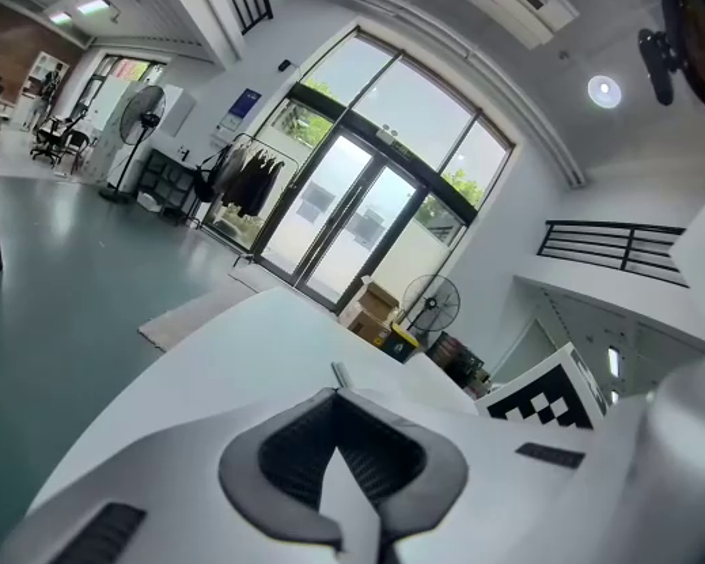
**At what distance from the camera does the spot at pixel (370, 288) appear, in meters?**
2.67

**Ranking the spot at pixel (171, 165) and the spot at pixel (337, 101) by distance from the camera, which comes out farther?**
spot at pixel (337, 101)

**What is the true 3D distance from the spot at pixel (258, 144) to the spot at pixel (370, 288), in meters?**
2.43

